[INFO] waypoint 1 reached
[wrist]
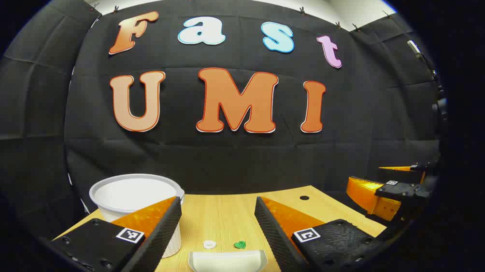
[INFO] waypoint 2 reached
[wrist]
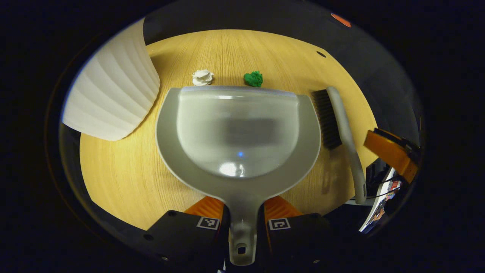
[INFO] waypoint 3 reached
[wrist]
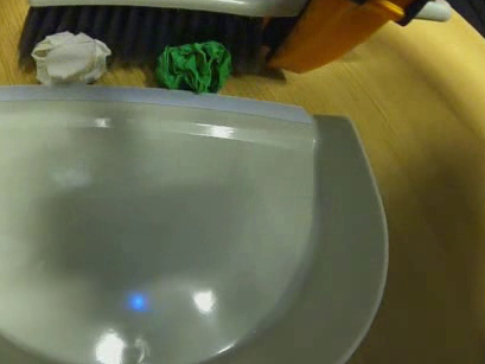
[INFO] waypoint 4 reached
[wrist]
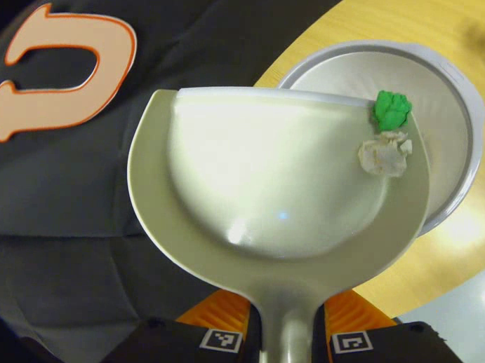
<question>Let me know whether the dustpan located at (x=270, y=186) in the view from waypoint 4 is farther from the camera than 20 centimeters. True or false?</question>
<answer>false</answer>
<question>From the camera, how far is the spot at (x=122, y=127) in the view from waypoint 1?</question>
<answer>~53.1 centimeters</answer>
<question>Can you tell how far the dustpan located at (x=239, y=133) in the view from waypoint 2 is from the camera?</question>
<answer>~14.3 centimeters</answer>
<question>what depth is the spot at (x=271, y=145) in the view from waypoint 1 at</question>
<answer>~67.2 centimeters</answer>
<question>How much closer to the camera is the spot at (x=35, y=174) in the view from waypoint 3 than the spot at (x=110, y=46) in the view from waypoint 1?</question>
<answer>30.8 centimeters</answer>
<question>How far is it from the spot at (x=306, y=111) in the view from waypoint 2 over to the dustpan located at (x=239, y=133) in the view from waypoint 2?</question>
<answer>~9.5 centimeters</answer>
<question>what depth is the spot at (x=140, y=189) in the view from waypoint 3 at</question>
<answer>~14.1 centimeters</answer>
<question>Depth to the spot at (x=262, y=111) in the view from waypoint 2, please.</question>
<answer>~14.6 centimeters</answer>
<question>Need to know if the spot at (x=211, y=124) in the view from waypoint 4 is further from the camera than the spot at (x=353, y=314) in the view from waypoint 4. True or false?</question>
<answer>true</answer>
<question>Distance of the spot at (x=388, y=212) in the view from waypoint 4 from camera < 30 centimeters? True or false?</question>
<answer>true</answer>
